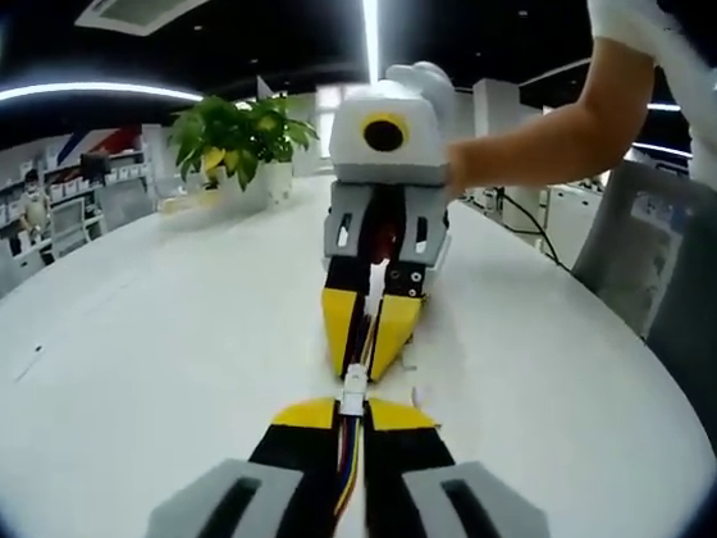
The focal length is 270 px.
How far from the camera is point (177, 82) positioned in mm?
3186

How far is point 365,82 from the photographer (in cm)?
494.3

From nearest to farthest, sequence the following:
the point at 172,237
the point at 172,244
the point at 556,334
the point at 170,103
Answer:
the point at 556,334 < the point at 172,244 < the point at 172,237 < the point at 170,103

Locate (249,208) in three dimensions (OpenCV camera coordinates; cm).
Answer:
(-26.3, -14.7, 60.3)

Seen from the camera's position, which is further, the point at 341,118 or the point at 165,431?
the point at 341,118

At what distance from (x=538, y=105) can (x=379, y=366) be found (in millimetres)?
6880

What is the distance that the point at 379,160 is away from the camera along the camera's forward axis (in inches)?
6.41

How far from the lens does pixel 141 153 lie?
13.949 ft

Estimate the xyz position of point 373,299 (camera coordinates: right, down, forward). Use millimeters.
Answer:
(12, 25, 228)

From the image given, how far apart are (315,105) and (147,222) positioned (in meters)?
5.524

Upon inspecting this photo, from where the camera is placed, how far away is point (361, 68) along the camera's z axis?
13.726 feet

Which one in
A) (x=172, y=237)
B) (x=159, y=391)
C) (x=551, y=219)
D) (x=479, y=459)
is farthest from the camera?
(x=551, y=219)

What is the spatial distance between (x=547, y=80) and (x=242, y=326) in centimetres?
616.1

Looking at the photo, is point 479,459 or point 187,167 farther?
point 187,167

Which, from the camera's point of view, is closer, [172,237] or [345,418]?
[345,418]

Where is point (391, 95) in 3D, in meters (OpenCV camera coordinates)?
(0.020, -0.105, 0.139)

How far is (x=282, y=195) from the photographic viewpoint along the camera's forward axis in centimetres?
63.7

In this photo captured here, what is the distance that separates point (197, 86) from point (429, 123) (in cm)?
590.6

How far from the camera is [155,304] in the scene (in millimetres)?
220

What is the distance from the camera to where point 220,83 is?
391.2 cm

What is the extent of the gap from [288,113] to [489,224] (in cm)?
51.6

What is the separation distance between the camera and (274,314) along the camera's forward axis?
20.9cm

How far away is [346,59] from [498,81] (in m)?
2.963
